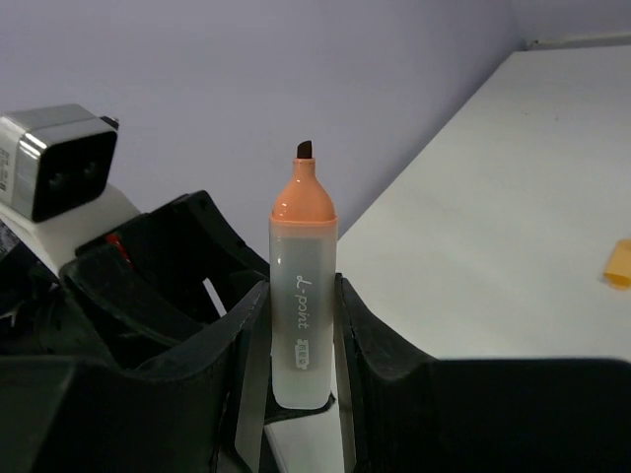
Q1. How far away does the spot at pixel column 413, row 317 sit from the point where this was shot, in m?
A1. The camera is 0.467 metres from the spot at pixel column 413, row 317.

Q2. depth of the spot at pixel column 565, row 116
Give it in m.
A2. 0.506 metres.

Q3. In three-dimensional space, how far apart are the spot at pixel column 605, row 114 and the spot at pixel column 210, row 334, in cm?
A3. approx 55.9 centimetres

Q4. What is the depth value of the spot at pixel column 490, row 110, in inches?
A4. Roughly 24.1 inches.

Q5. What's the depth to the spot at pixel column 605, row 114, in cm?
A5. That's 46.8 centimetres.

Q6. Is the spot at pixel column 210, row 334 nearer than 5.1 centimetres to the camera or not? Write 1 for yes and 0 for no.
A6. 0

